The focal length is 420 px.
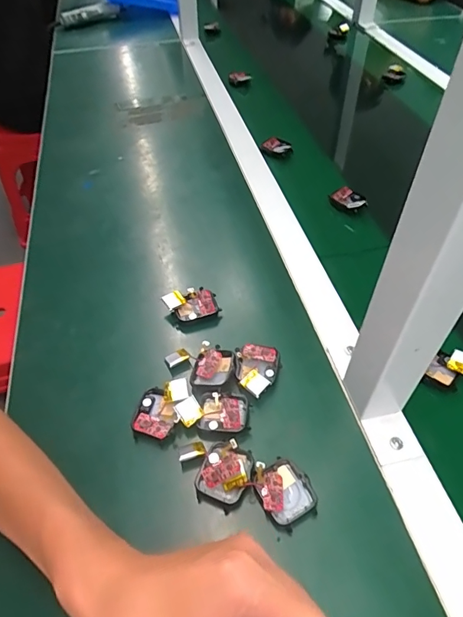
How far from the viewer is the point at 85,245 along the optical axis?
1.698 feet

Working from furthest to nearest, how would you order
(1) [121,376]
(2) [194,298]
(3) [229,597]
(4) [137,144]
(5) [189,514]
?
1. (4) [137,144]
2. (2) [194,298]
3. (1) [121,376]
4. (5) [189,514]
5. (3) [229,597]

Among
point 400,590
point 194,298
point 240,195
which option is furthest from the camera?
point 240,195

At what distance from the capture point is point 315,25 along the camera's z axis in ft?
7.17

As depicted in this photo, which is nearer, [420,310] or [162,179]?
[420,310]

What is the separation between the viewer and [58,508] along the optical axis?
0.27m

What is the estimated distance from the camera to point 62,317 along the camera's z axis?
436 mm

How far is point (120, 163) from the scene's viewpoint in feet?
2.12

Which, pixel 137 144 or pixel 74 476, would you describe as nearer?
pixel 74 476

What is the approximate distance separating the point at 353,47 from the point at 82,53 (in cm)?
65.4

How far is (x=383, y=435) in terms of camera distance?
0.35m

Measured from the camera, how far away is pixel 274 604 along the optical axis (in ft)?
0.68

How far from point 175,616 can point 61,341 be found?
0.28m

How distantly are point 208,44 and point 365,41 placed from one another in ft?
1.32

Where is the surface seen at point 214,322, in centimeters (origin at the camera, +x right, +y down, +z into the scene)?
(-1.8, 1.5, 44.2)

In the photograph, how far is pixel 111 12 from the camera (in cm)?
106.7

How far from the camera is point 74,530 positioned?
257 mm

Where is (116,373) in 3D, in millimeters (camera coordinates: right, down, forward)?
(-109, 61, 400)

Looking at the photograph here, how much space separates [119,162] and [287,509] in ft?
1.78

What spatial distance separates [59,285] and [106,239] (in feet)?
0.29

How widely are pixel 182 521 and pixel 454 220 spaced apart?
0.907ft

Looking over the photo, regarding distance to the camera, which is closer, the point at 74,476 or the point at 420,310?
the point at 420,310

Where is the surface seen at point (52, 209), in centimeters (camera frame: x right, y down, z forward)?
(-23.6, -13.0, 55.6)
